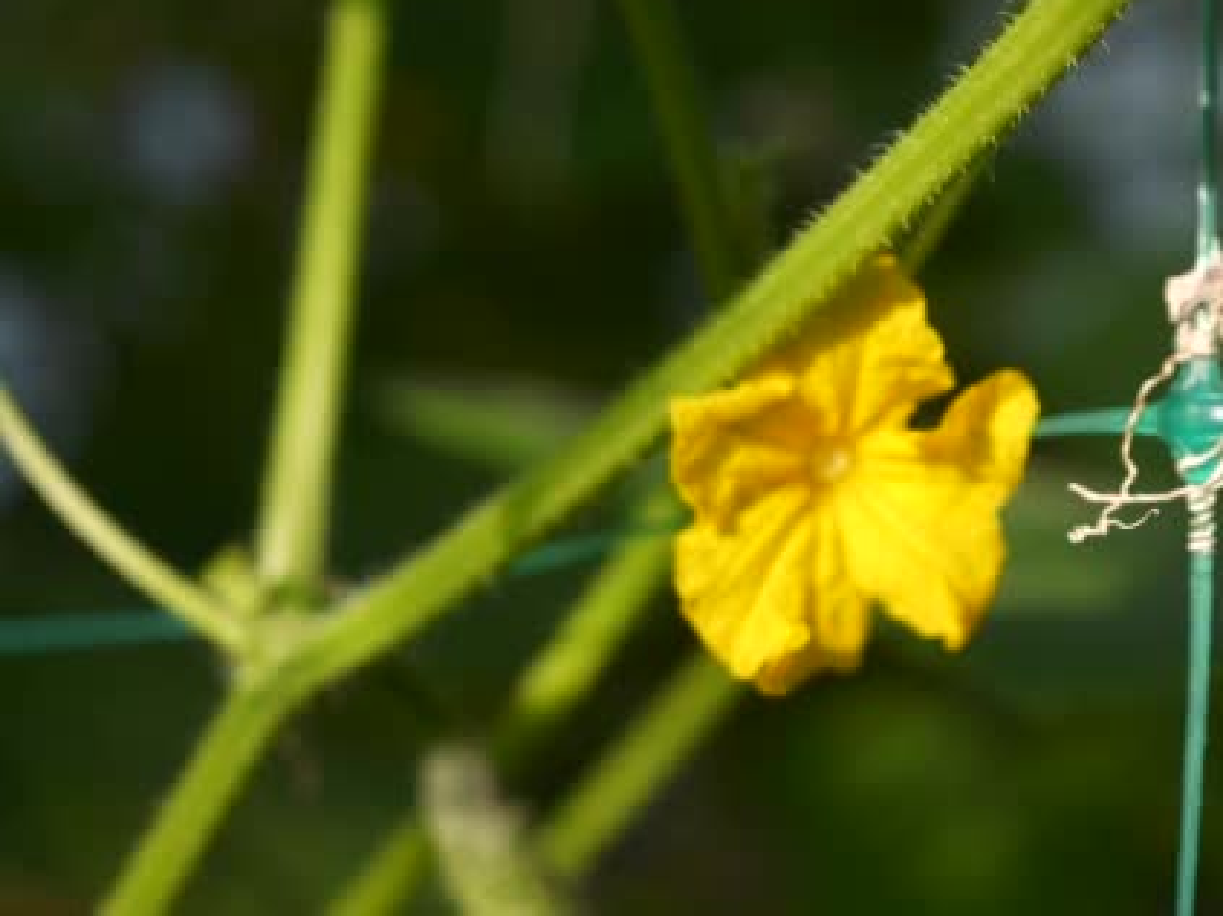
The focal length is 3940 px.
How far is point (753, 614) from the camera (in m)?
0.395
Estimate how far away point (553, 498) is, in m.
0.425
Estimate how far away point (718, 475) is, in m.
0.397
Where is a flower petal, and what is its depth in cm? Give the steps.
Position in the image: (938, 510)
Opposite edges: (894, 616), (1004, 371)
Span in the image = sqrt((1004 - 894)^2 + (616 - 371)^2) = 269 px
True span ≈ 2.7 cm
Depth = focal length * true span / span in the image = 3940 * 2.7 / 269 = 39.5 cm
